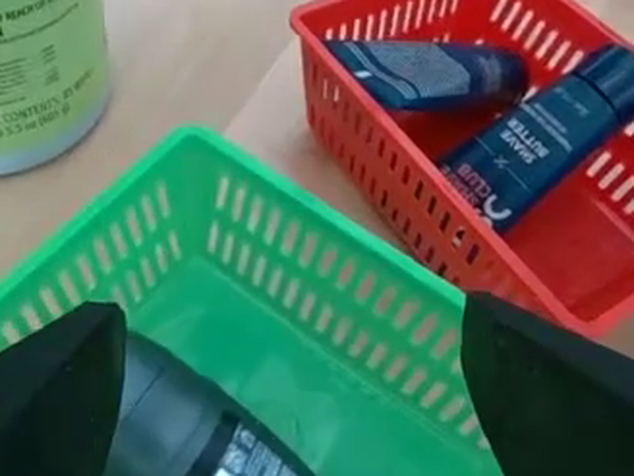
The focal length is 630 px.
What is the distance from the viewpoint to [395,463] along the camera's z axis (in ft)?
0.71

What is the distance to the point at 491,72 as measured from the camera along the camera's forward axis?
27.6 centimetres

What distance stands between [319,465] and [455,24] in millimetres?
213

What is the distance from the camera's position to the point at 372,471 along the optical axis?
0.700 feet

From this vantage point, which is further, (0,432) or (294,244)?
(294,244)

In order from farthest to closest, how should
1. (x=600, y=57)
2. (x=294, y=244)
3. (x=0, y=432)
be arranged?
(x=600, y=57) → (x=294, y=244) → (x=0, y=432)

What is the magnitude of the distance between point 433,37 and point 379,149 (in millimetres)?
102

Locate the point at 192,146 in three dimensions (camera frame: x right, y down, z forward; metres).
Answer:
(-0.042, -0.031, 0.204)

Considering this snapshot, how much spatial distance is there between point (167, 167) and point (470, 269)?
0.11m

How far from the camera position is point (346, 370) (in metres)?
0.23

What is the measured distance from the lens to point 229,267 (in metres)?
0.24

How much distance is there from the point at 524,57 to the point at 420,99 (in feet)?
0.28

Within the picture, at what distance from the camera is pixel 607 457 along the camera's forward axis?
0.08 metres

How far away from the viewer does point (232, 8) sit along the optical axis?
341 mm

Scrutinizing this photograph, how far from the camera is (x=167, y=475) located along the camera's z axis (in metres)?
0.17

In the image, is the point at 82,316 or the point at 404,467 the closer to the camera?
the point at 82,316

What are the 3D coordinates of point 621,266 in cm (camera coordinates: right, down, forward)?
(12.0, 1.1, 26.9)

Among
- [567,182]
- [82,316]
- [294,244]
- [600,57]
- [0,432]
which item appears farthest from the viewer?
[567,182]

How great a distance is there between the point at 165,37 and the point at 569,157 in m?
0.20

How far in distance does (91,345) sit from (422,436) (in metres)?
0.16

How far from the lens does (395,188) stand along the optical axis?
9.38 inches

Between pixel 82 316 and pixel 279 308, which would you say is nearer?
pixel 82 316

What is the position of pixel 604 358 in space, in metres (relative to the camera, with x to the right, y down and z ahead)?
(0.035, 0.015, 0.084)
